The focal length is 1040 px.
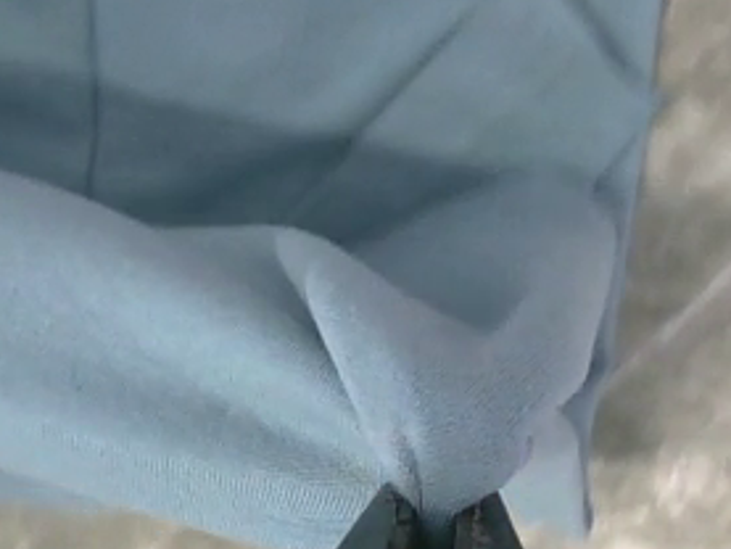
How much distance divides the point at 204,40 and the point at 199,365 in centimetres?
14.1

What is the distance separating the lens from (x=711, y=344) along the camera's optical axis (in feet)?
0.97

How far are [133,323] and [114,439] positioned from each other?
0.072 ft

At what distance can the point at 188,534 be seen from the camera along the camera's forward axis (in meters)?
0.37

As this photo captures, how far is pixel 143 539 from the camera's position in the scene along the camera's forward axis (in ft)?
1.23

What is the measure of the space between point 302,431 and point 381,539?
0.06 m

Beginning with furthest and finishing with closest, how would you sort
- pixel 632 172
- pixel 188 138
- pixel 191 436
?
1. pixel 188 138
2. pixel 632 172
3. pixel 191 436

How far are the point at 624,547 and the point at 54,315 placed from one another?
0.22 metres

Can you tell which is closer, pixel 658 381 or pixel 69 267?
pixel 69 267

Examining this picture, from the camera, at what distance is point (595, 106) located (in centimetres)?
27.5

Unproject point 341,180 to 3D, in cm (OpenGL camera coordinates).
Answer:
(-0.6, 2.6, -29.4)

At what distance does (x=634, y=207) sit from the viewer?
285mm

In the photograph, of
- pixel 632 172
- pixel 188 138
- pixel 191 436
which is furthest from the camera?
pixel 188 138

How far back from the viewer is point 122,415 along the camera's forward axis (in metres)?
0.18

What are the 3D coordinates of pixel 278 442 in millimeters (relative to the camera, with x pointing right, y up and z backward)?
(-14, -28, -175)

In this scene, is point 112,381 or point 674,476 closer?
point 112,381

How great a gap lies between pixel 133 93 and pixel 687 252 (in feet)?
0.53

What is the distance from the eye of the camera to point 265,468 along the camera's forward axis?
7.02 inches

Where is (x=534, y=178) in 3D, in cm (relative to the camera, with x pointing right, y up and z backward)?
(4.6, 2.6, -28.0)

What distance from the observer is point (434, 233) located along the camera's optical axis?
27.9cm

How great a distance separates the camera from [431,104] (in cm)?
28.3

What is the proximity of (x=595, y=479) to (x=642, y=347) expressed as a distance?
0.05m
